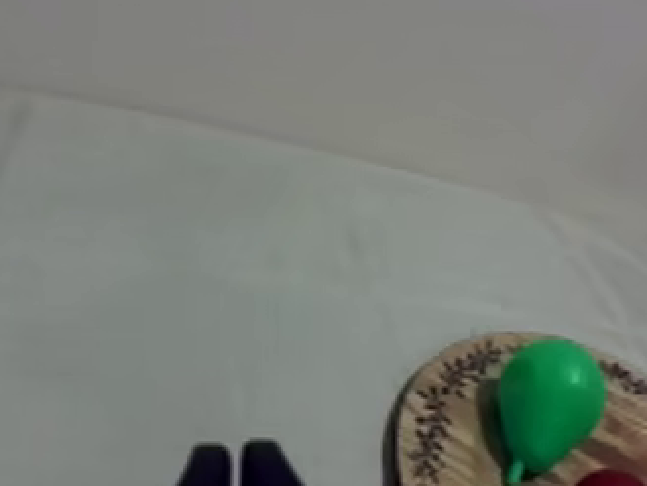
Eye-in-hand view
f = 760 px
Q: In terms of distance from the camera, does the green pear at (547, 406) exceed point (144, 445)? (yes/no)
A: Yes
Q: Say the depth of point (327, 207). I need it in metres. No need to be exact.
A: Roughly 0.63 m
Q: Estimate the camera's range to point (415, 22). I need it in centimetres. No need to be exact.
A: Roughly 68 cm
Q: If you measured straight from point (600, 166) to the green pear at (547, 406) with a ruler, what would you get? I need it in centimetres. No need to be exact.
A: Roughly 45 cm
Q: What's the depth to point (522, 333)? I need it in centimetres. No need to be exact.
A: Roughly 57 cm
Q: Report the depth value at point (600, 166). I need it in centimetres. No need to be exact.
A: Roughly 79 cm
